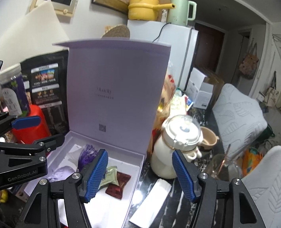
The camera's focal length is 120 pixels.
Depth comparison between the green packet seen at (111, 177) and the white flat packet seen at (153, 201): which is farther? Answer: the green packet
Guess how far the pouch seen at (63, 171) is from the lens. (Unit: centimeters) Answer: ~22.0 cm
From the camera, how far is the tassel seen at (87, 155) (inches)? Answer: ~10.2 in
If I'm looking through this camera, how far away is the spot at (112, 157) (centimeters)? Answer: ~30.9 cm
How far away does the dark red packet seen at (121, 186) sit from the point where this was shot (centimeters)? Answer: ~24.4 cm
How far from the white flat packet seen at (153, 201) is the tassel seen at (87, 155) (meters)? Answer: ~0.183 m
